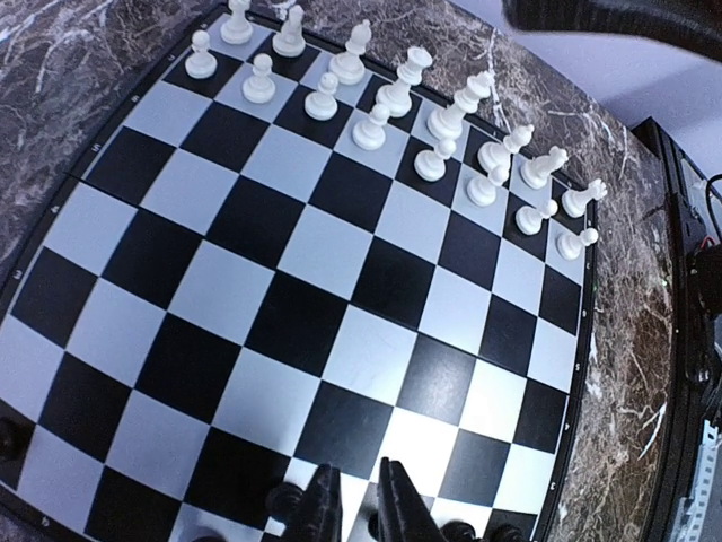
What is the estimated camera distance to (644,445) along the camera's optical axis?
202 millimetres

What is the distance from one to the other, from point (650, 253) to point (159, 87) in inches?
14.49

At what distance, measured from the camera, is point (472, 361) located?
16.2 cm

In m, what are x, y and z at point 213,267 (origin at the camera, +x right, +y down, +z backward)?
(-0.053, -0.002, -0.142)

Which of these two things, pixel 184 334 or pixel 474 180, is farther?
pixel 474 180

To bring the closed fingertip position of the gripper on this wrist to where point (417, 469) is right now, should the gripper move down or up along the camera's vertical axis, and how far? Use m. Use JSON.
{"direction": "down", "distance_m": 0.025}

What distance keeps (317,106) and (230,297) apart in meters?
0.10

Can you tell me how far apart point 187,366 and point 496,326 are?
0.440 ft

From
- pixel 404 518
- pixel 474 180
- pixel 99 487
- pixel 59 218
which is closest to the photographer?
pixel 404 518

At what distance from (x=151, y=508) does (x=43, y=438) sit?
1.92 inches

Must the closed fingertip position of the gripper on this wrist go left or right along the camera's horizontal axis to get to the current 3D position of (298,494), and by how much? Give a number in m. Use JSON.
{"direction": "left", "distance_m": 0.021}

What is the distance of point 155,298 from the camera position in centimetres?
13.2

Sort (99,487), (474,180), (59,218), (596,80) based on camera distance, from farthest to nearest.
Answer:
(596,80)
(474,180)
(59,218)
(99,487)

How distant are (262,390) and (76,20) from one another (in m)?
0.26

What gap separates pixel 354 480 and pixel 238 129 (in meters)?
0.16

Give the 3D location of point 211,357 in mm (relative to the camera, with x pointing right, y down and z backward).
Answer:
(-51, 31, -132)

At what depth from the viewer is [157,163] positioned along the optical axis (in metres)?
0.15

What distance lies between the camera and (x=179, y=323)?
13.2cm

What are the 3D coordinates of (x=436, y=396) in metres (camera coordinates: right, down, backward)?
(0.035, 0.051, -0.152)

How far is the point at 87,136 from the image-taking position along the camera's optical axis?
141 millimetres

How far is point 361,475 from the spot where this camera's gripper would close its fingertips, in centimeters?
4.8

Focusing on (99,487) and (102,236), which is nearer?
(99,487)

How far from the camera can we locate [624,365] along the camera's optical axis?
0.21 m

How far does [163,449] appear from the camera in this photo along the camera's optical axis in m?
0.12

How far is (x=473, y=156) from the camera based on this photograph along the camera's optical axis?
0.20 metres

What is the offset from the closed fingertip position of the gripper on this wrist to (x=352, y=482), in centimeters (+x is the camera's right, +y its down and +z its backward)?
(-0.2, 2.6, -4.0)
